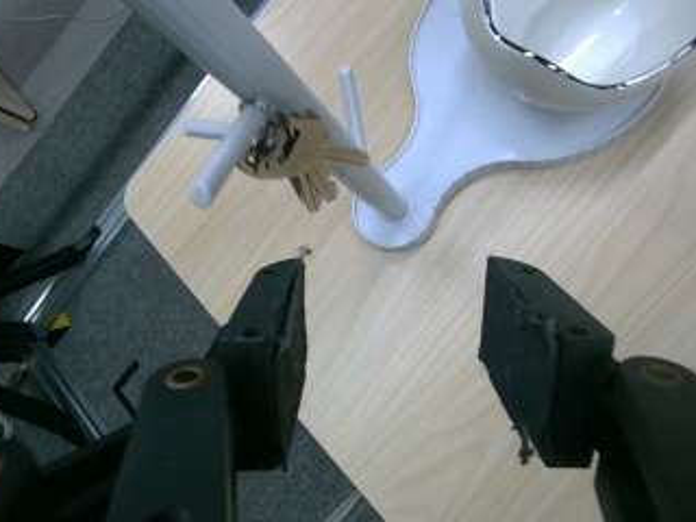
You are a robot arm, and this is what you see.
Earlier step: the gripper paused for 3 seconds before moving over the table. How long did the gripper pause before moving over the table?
3 seconds
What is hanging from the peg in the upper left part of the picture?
It is a bunch of metal keys on a ring.
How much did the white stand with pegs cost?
I can't tell its price from the photo.
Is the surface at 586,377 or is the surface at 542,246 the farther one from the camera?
surface at 542,246
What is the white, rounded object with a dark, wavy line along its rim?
It is a bowl.
